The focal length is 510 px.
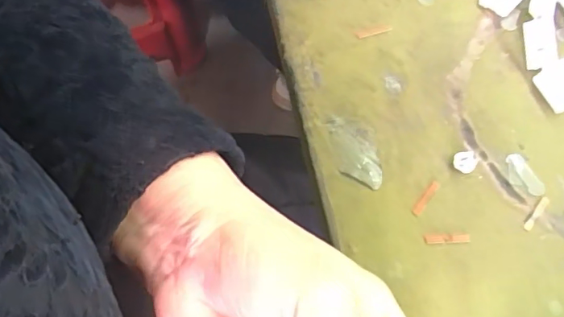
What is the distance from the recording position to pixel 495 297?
0.247m

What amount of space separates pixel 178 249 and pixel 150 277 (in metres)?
0.020

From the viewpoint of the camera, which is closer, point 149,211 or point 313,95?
point 149,211

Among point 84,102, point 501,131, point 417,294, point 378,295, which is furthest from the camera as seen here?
point 501,131

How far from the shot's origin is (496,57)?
302 mm

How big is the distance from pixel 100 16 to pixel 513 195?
0.755 feet

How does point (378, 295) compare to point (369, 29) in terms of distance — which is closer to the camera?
point (378, 295)

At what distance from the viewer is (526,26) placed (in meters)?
0.292

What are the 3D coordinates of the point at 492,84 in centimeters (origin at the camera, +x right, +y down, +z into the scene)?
(12.2, -4.3, 29.5)

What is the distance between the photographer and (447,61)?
29.9cm

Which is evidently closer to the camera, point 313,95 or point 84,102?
point 84,102

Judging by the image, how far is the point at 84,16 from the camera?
0.806 ft

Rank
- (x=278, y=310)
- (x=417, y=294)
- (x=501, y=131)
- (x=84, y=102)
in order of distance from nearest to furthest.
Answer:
1. (x=278, y=310)
2. (x=84, y=102)
3. (x=417, y=294)
4. (x=501, y=131)

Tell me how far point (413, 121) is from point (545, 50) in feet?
0.294

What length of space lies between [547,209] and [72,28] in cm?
25.3

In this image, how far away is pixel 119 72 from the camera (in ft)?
0.753

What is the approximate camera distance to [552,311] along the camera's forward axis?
24.7cm

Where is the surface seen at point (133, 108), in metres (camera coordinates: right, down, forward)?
(-0.063, -0.021, 0.216)

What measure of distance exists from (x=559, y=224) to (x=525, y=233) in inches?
0.77

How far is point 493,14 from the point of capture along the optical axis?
313 millimetres

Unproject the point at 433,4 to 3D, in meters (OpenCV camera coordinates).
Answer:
(0.093, -0.095, 0.314)

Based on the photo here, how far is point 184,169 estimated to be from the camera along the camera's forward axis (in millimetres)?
204

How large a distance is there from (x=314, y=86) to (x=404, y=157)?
2.51 inches
